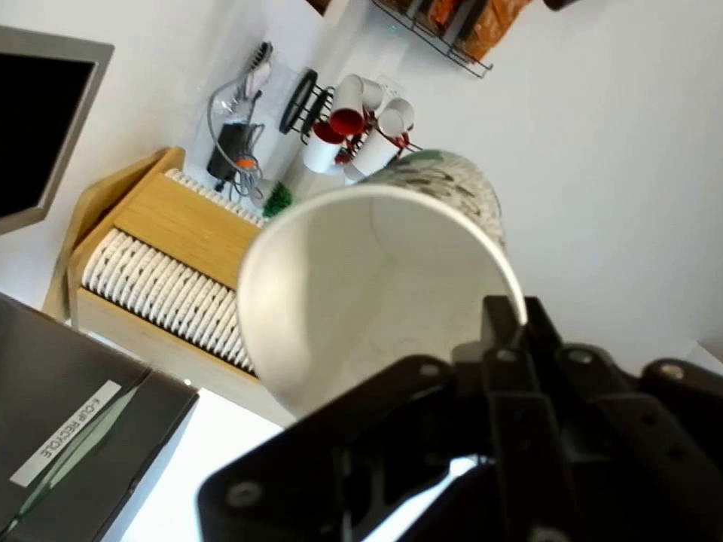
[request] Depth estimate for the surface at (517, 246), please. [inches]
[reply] about 80.1 in
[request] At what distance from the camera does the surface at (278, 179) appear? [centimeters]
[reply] about 171.7 cm
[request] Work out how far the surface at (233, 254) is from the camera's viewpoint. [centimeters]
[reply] about 68.6 cm
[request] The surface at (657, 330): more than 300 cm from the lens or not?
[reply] no
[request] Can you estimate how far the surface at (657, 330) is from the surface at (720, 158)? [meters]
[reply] about 0.680 m
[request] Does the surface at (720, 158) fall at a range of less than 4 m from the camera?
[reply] yes
